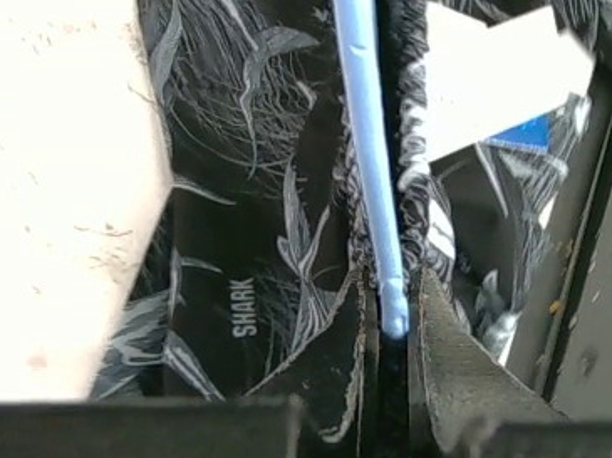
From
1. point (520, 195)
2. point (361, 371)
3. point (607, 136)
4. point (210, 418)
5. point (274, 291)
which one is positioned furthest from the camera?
point (607, 136)

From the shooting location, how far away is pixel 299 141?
262mm

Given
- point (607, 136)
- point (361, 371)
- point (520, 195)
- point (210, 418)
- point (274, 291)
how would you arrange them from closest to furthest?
1. point (210, 418)
2. point (361, 371)
3. point (274, 291)
4. point (520, 195)
5. point (607, 136)

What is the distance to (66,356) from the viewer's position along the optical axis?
0.306m

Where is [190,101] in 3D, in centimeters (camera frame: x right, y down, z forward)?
(-4.9, -5.5, 29.1)

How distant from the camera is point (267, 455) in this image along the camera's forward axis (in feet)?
0.115

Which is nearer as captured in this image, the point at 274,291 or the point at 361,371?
the point at 361,371

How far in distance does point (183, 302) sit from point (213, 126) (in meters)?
0.075

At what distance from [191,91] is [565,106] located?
0.581 ft

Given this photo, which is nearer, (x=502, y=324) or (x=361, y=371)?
(x=361, y=371)

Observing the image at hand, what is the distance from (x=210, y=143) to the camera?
28.7 cm

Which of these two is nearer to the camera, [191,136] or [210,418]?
[210,418]

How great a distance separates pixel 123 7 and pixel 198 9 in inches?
1.89

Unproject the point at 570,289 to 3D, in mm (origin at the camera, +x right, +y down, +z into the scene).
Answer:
(140, 32, 333)

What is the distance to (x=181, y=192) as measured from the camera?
0.290 m

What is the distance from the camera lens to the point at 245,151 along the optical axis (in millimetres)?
278

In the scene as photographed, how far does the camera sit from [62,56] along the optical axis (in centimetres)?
31.2

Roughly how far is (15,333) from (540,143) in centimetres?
25.2

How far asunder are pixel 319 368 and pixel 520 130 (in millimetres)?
240

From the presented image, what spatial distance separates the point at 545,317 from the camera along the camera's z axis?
330mm

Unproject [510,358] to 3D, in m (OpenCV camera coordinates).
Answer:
(0.104, 0.066, 0.326)

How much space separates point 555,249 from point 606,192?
43 mm

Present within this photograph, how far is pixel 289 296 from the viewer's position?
0.266 m
